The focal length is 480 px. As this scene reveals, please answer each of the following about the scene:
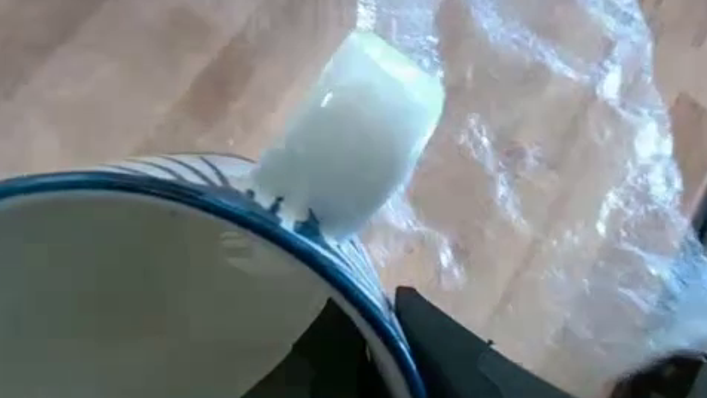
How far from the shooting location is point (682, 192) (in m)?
0.345

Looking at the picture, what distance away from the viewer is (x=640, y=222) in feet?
1.087

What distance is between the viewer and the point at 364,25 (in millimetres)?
312

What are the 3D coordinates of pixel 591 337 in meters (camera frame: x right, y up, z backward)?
(0.151, -0.088, -0.304)

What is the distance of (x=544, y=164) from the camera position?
323 mm

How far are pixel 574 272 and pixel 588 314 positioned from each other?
0.028 meters

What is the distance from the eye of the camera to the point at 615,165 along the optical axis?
0.336 meters

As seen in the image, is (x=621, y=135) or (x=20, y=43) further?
(x=621, y=135)

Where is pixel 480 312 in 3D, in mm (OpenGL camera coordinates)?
(77, -69, -290)

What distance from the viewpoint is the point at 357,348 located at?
7.4cm

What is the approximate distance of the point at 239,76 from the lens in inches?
11.23

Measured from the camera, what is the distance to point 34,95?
0.838 ft

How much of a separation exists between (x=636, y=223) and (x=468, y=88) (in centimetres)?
14.7

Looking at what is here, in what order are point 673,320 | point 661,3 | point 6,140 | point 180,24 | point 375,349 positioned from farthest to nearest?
point 661,3
point 673,320
point 180,24
point 6,140
point 375,349

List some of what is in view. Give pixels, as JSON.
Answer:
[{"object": "mug", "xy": [155, 300]}]

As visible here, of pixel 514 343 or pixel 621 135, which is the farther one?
pixel 621 135

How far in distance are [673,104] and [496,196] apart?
16.4 cm

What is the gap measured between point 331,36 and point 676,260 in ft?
0.905
